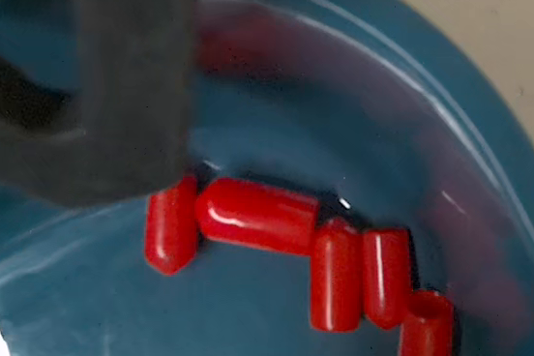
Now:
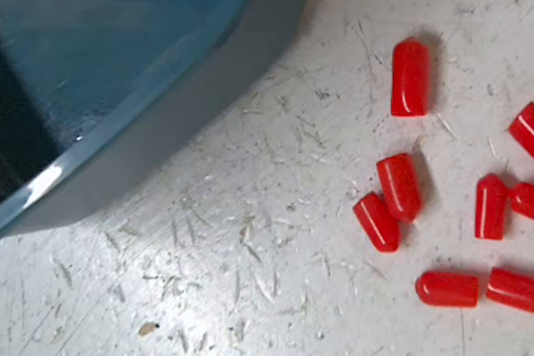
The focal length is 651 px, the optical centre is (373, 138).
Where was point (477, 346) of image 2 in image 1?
out of view
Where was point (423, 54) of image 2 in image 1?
out of view
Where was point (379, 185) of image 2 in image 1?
out of view
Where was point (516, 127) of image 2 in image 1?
out of view
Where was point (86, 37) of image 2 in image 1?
out of view
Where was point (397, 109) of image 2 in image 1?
out of view
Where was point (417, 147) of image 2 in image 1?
out of view
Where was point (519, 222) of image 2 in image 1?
out of view
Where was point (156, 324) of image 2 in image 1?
out of view
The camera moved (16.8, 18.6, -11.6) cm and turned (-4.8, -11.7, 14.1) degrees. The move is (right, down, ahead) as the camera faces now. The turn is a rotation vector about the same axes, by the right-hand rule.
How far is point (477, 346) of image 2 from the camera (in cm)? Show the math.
Match in image 1: out of view, so can't triangulate
Depth ~ 19.9 cm
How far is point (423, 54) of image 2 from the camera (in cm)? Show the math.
Match in image 1: out of view, so can't triangulate
Depth ~ 20.3 cm
